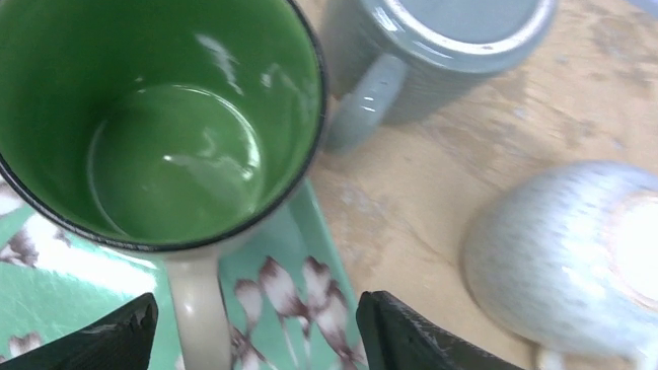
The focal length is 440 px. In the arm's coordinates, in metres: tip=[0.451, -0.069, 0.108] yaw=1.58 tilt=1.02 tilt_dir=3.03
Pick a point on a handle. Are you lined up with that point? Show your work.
Handle: at (193, 275)
Where the gripper would land if lowered vertically: (244, 304)
Gap right in the picture ≈ -0.024 m
Gap up in the picture ≈ 0.008 m
Picture right, in the arm's axes = (cos(yaw), sin(yaw)) = (cos(1.58), sin(1.58)) = (-0.009, 1.000)
Picture up, in the arm's axes = (-sin(yaw), cos(yaw)) = (-1.000, -0.009)
Move = gap right × picture right + gap up × picture up = -0.024 × (-0.009, 1.000) + 0.008 × (-1.000, -0.009) = (-0.008, -0.024) m
Target = tip + move = (0.451, -0.069) + (-0.008, -0.024) = (0.443, -0.093) m
Length of the move = √((-0.008)² + (-0.024)²) = 0.025 m
Lined up (within 0.02 m)? 0.025 ≥ 0.02, so no
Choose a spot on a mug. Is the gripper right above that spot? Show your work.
Mug: at (419, 39)
Where the gripper would land if lowered vertically: (244, 304)
Gap right in the picture ≈ 0.062 m
Gap up in the picture ≈ 0.106 m
Picture right, in the arm's axes = (cos(yaw), sin(yaw)) = (cos(1.58), sin(1.58)) = (-0.009, 1.000)
Picture up, in the arm's axes = (-sin(yaw), cos(yaw)) = (-1.000, -0.009)
Move = gap right × picture right + gap up × picture up = 0.062 × (-0.009, 1.000) + 0.106 × (-1.000, -0.009) = (-0.107, 0.061) m
Target = tip + move = (0.451, -0.069) + (-0.107, 0.061) = (0.344, -0.008) m
Length of the move = √((-0.107)² + 0.061²) = 0.123 m
Lined up (within 0.02 m)? 0.123 ≥ 0.02, so no
